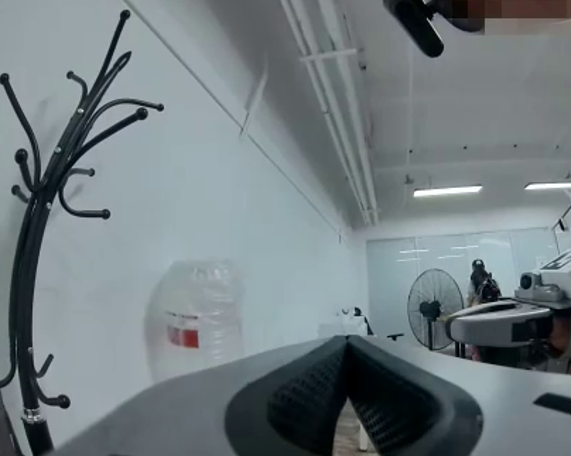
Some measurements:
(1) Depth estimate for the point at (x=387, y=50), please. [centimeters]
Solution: about 181.4 cm
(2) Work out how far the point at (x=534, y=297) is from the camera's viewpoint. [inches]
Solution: about 4.9 in
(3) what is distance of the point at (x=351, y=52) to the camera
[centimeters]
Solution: about 117.4 cm
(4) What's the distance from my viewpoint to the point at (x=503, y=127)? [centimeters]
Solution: about 204.0 cm
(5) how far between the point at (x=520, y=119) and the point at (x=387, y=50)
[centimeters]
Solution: about 240.1 cm
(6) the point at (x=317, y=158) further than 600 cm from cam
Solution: no
